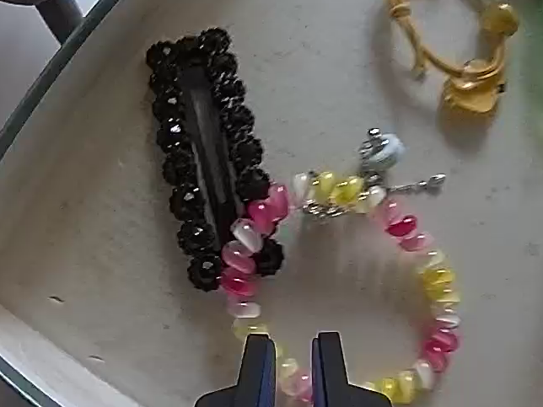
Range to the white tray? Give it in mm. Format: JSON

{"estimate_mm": 148}

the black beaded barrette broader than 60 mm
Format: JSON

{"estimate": false}

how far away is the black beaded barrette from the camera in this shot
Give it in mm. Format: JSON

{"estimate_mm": 148}

